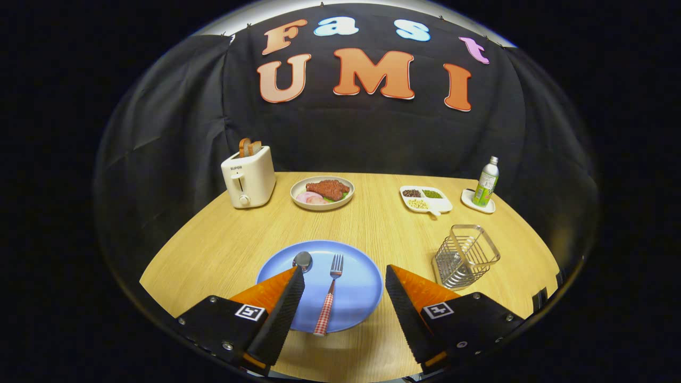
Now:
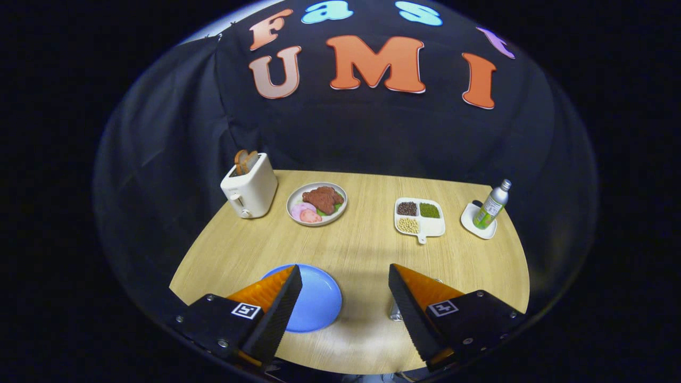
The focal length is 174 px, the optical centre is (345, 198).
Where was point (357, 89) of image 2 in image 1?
[356, 95]
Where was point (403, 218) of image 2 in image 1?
[411, 199]
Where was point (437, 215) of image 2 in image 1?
[440, 196]
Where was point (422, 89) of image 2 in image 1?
[412, 96]
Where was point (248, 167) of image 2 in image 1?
[253, 152]
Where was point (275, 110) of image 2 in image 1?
[274, 115]
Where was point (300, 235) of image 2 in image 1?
[308, 220]
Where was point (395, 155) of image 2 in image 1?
[389, 156]
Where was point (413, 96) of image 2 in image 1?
[404, 101]
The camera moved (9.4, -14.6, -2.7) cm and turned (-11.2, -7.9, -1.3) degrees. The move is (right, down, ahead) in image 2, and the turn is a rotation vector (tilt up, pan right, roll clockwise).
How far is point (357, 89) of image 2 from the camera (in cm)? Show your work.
In image 1: (356, 95)
Lens distortion: too large to triangulate
Estimated depth ~ 53.7 cm
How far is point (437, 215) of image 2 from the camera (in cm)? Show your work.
In image 1: (440, 196)
Lens distortion: too large to triangulate
Estimated depth ~ 46.4 cm
